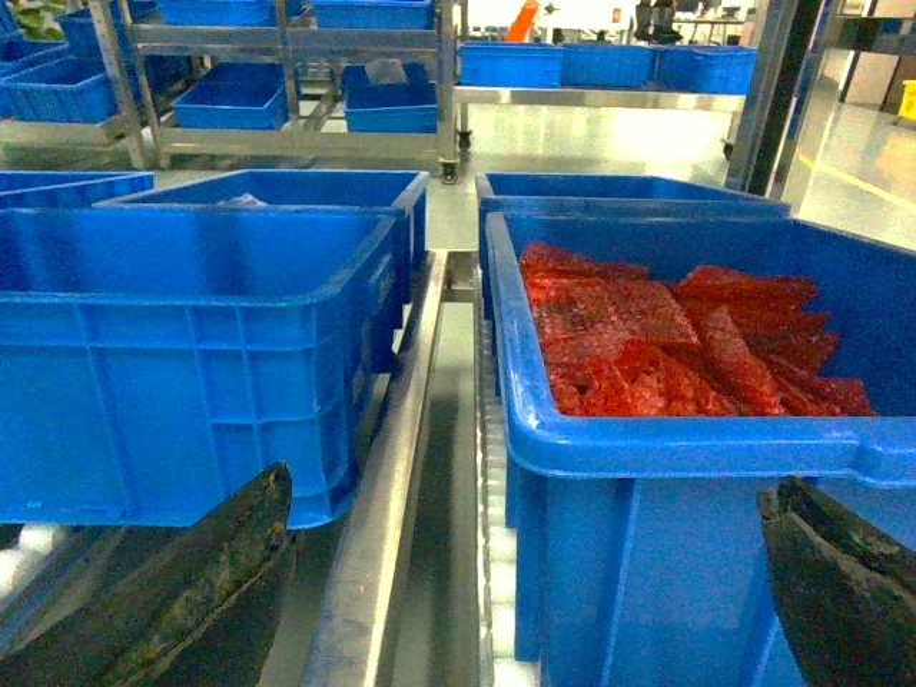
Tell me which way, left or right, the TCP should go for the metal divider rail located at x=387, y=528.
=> left
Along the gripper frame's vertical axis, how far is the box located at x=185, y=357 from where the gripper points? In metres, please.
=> down by 0.096 metres
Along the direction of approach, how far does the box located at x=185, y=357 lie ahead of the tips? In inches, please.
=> 8.1 inches
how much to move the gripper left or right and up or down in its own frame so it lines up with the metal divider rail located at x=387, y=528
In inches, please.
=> left by 2.5 inches, then down by 8.2 inches
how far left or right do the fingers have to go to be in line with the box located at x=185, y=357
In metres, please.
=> left by 0.174 metres
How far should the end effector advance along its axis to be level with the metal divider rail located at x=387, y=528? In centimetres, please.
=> 18.3 centimetres
